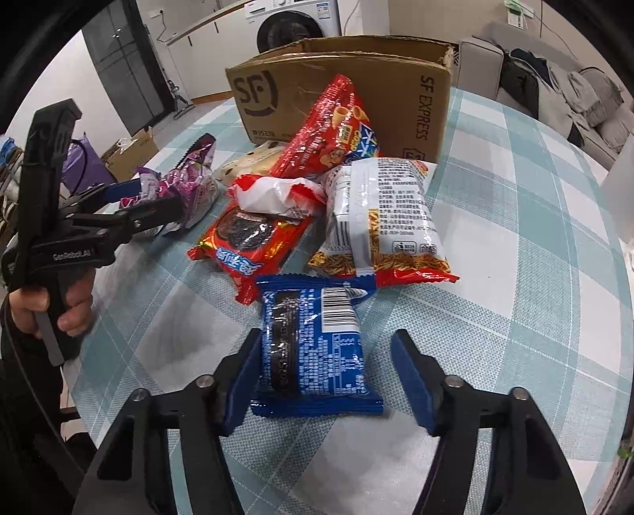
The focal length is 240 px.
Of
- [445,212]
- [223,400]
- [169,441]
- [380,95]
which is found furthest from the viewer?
[445,212]

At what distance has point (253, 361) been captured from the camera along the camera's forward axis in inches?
3.66

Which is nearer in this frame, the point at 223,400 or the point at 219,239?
the point at 223,400

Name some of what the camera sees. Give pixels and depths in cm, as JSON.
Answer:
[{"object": "red cookie pack", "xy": [246, 242], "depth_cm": 13.4}, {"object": "checked tablecloth", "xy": [515, 198], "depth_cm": 16.8}, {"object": "blue cookie pack", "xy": [313, 341], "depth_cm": 10.6}, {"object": "box", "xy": [337, 67], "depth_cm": 12.7}, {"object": "red cone-snack bag", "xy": [329, 123], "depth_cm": 13.1}, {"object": "red-white wrapper", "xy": [274, 194], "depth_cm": 12.8}]

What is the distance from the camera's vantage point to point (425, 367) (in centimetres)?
8.3

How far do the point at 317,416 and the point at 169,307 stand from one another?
13.1 cm

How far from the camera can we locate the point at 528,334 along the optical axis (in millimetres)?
113

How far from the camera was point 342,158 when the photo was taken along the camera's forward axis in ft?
0.461

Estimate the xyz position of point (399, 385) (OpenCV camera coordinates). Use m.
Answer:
(0.037, 0.058, 0.114)

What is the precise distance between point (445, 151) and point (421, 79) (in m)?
0.115

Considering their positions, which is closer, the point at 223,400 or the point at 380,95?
the point at 223,400

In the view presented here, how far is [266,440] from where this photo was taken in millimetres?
106

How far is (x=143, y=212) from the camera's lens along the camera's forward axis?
0.392 feet

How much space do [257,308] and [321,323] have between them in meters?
0.054

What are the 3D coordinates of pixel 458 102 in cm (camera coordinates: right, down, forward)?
(20.9, -27.7, 27.7)

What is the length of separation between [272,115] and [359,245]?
0.174m

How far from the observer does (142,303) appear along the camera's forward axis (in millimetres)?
158

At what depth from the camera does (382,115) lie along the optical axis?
0.149 m
